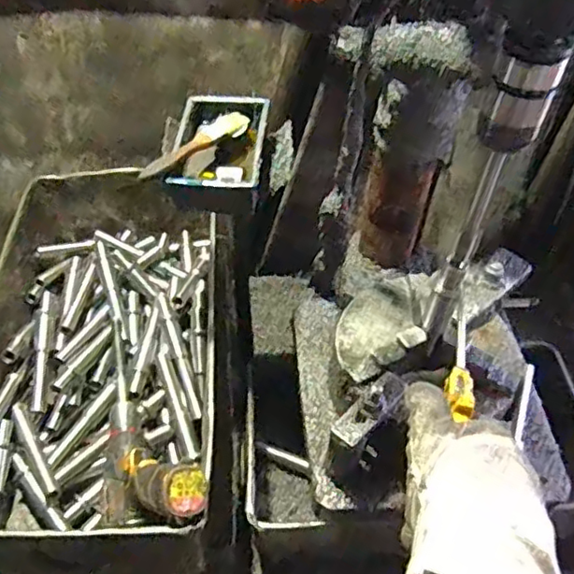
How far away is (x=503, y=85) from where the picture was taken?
43.6cm

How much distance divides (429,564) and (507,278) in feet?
1.484

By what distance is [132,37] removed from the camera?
135.2cm

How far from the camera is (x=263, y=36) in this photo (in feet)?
4.464

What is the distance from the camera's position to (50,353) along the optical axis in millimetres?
908

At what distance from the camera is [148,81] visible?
1424 mm

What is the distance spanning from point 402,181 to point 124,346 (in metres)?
0.451

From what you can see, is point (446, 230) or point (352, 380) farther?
point (446, 230)

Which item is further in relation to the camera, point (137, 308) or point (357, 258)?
point (137, 308)

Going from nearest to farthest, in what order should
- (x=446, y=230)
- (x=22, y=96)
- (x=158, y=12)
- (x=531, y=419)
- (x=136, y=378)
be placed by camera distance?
1. (x=531, y=419)
2. (x=136, y=378)
3. (x=158, y=12)
4. (x=22, y=96)
5. (x=446, y=230)

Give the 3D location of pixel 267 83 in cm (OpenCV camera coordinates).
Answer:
(-4.5, -46.7, 142.4)

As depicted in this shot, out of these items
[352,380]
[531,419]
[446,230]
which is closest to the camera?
[352,380]

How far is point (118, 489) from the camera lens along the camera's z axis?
756 millimetres

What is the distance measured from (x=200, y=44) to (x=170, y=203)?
45.5 cm

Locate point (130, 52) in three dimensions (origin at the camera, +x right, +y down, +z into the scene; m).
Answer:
(-0.353, -0.527, 1.377)

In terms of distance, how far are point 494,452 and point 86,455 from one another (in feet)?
2.002

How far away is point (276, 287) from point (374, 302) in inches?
24.20

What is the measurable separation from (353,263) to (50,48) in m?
0.928

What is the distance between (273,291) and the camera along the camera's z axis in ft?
4.321

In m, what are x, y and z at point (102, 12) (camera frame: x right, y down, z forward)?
(-0.394, -0.584, 1.300)

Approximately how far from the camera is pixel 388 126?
70.6 centimetres

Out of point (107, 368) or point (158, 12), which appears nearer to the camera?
point (107, 368)

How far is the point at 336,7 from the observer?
0.397 metres
